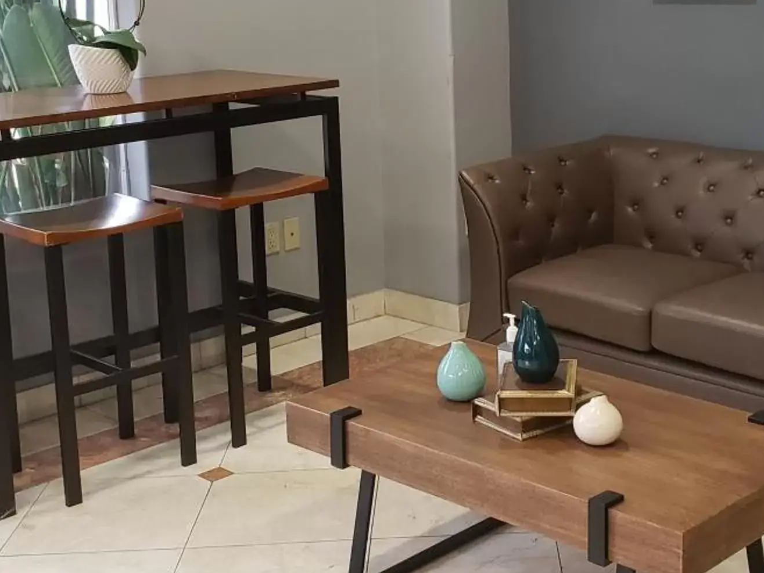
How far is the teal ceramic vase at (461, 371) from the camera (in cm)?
290.2
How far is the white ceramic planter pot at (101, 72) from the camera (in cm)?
379.9
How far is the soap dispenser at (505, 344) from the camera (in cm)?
279.9
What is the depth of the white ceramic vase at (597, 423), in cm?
263.3
